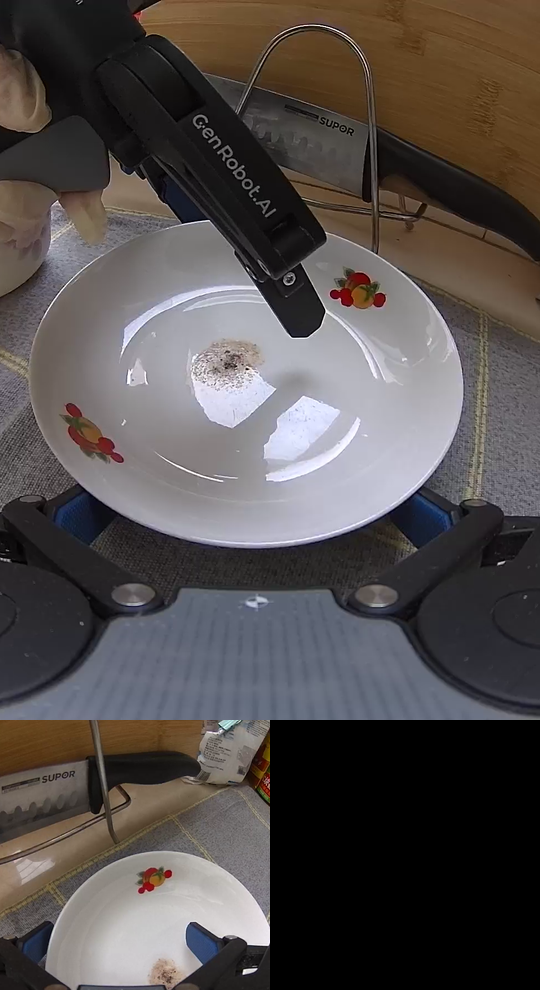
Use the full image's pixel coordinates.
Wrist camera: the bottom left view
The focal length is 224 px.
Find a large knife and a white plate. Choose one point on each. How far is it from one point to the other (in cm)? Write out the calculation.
Large knife: at (4, 805), depth: about 11.1 cm
White plate: at (154, 918), depth: about 17.5 cm
Offset across the image: about 12.0 cm
Depth offset = 17.5 - 11.1 = 6.4 cm
Total distance = sqrt(offset across the image^2 + depth offset^2) = sqrt(12.0^2 + 6.4^2) = 13.6 cm
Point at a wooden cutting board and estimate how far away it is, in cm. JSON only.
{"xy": [4, 721], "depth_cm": 8.5}
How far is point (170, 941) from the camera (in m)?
0.17
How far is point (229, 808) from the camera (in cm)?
27.6
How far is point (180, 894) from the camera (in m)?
0.19
